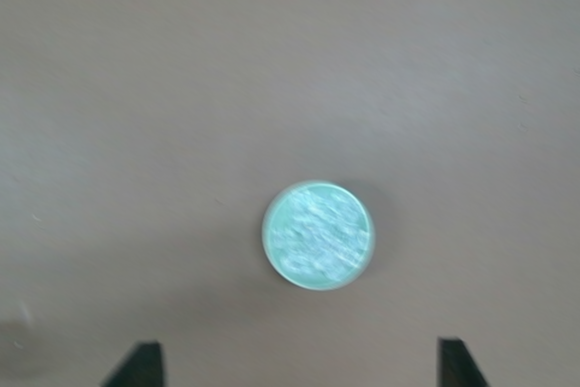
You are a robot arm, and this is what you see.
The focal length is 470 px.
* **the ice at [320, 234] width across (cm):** 12.1
